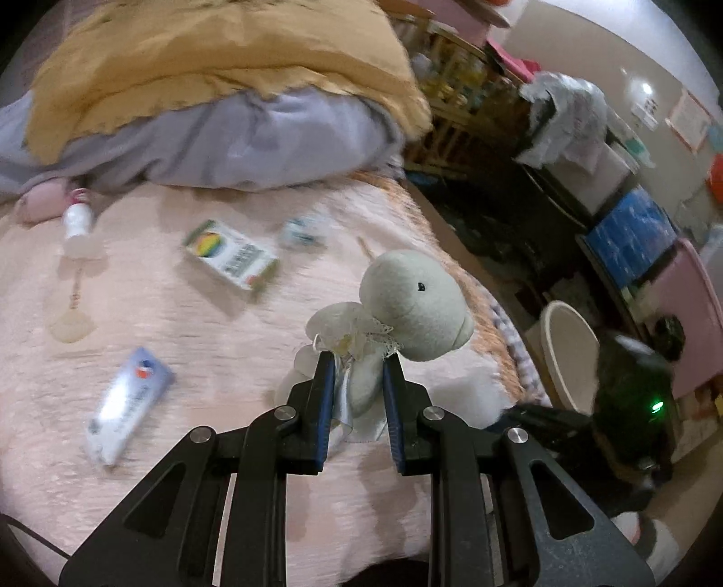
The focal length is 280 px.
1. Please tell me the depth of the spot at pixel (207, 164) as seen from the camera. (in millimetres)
289 mm.
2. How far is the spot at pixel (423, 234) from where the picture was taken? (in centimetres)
37.4 cm.
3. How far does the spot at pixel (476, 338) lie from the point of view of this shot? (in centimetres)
30.5 cm.
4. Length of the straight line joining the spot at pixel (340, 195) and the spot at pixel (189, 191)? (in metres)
0.215 m.
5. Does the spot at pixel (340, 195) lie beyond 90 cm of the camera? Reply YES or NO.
NO.
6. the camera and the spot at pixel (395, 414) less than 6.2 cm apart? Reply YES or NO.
NO.
